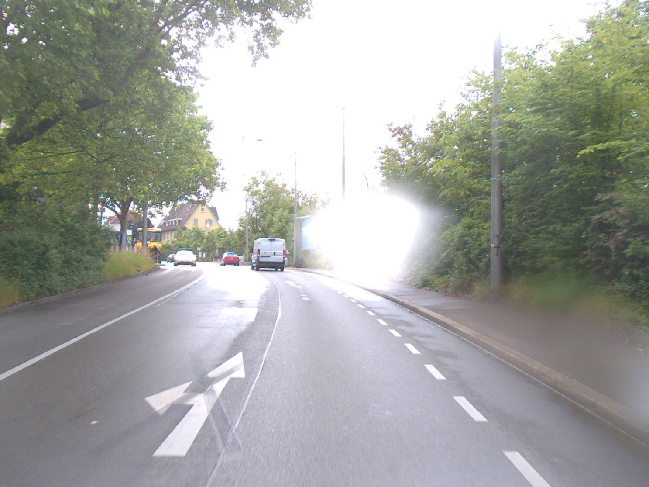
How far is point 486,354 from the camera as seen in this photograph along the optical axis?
10335mm

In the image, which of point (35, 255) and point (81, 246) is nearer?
point (35, 255)

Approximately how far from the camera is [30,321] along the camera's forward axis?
47.4 ft

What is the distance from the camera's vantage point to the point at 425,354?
10.0m

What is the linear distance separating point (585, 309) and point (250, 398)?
784 cm

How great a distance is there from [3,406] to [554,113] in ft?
40.8

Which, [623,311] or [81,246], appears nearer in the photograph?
[623,311]

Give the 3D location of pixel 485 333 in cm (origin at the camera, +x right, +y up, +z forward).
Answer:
(267, -142, 1170)

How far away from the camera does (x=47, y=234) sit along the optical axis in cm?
1978

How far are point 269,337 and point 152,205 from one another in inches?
1246

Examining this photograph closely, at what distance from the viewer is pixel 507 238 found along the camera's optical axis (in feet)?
58.6

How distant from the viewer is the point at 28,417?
20.2ft

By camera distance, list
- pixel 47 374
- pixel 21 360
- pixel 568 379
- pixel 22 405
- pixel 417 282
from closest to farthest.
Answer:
1. pixel 22 405
2. pixel 568 379
3. pixel 47 374
4. pixel 21 360
5. pixel 417 282

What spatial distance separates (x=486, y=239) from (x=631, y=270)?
25.9ft

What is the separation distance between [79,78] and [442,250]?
13.4 m

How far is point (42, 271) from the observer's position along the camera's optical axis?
62.7ft

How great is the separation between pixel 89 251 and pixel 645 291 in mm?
18400

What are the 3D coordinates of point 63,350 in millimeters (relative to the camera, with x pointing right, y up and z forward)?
(-3752, -1475, 10143)

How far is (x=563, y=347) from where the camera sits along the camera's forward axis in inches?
396

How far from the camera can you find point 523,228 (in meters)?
16.9

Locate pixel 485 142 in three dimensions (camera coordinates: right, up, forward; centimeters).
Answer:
(436, 259, 1900)

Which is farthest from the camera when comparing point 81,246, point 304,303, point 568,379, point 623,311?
point 81,246

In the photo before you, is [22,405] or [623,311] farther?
[623,311]
